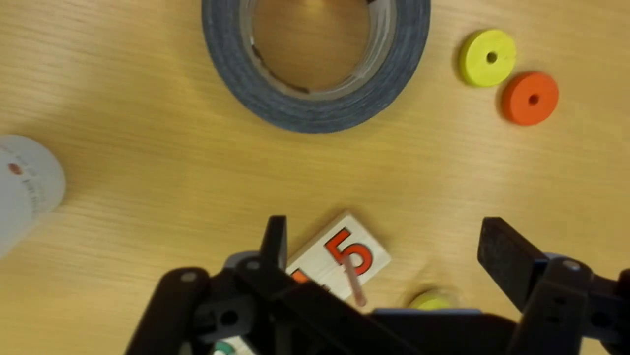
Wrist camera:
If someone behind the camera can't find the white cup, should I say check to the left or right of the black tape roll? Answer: left
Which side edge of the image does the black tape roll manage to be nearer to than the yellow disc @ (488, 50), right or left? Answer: left
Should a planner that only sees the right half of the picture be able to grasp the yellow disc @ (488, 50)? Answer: yes
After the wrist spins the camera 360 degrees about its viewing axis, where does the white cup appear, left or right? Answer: left
